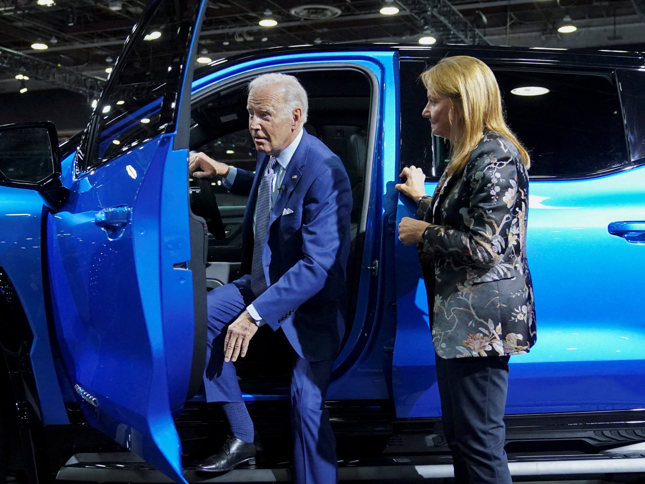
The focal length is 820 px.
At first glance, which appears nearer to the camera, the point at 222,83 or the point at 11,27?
the point at 222,83

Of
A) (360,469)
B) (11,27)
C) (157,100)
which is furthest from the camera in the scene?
(11,27)

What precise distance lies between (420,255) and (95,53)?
13992mm

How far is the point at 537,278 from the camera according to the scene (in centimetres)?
237

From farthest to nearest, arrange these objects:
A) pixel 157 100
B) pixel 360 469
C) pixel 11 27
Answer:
pixel 11 27 → pixel 360 469 → pixel 157 100

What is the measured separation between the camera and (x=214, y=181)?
10.1ft

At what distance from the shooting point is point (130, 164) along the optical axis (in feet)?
6.44

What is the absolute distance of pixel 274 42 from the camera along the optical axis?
46.8 ft

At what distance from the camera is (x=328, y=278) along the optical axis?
229 cm

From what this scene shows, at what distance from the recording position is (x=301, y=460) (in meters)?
2.27

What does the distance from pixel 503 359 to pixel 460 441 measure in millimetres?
244

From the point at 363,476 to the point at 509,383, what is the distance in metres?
0.50

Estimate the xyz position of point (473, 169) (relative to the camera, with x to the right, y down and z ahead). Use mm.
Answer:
(373, -179, 2052)

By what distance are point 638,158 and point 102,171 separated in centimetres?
159

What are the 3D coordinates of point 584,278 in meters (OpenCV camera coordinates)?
(0.75, 0.11, 2.38)

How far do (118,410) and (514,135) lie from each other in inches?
48.7

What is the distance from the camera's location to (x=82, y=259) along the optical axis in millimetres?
2071

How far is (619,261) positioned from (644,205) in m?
0.19

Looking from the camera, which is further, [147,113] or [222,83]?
[222,83]

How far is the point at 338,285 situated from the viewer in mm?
2309

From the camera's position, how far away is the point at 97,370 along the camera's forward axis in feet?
6.81

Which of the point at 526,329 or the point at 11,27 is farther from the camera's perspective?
the point at 11,27

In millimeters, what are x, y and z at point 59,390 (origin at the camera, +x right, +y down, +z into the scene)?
(-741, 417, 2267)
